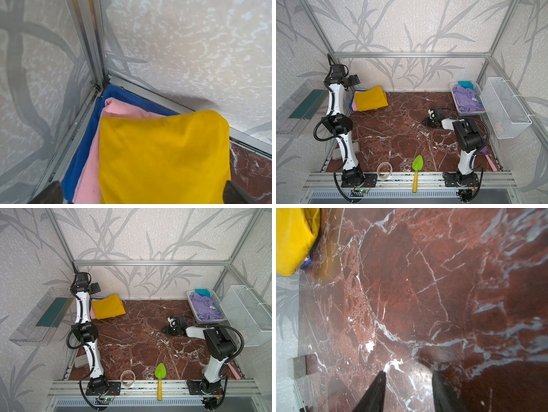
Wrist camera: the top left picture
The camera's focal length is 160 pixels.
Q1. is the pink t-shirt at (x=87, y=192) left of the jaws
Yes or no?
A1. yes

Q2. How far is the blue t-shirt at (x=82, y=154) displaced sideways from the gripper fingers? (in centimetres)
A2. left 10.3 centimetres

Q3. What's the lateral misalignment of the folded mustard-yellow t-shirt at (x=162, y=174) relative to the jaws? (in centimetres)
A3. right 3.6 centimetres

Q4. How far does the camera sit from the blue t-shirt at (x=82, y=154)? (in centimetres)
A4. around 28.7 centimetres

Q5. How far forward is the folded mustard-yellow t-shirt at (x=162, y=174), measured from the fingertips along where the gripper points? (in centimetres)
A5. around 12.6 centimetres

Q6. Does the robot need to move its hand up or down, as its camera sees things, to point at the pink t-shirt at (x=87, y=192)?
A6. down

